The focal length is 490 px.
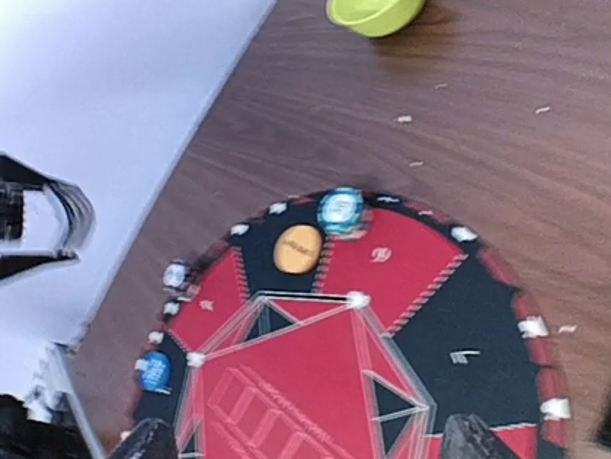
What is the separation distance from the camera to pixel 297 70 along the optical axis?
0.60 meters

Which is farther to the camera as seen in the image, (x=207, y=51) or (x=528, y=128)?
(x=207, y=51)

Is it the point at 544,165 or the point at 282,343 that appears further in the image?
the point at 282,343

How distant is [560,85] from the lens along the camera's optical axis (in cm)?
36.0

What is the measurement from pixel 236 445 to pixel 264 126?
14.68 inches

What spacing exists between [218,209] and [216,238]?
4.0 centimetres

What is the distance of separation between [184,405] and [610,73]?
517 mm

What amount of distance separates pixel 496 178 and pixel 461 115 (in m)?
0.08

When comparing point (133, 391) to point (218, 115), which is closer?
point (133, 391)

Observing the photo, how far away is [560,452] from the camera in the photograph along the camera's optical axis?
0.27 metres

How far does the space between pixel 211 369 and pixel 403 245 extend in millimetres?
241

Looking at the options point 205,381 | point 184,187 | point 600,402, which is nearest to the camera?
point 600,402

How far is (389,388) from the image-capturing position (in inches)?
14.40

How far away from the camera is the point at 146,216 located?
0.71m

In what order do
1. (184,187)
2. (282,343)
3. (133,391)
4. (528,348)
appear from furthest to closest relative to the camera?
1. (184,187)
2. (133,391)
3. (282,343)
4. (528,348)

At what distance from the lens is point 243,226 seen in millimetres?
549

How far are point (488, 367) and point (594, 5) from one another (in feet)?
1.06

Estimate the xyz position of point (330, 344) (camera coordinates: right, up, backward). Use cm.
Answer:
(2.2, -9.9, -41.7)

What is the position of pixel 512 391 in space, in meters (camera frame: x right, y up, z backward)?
(0.139, -0.112, -0.304)

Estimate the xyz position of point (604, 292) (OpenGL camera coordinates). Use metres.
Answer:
(0.199, -0.046, -0.288)

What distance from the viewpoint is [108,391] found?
613 mm

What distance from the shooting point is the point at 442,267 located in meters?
0.38

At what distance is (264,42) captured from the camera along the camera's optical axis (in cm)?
68.6
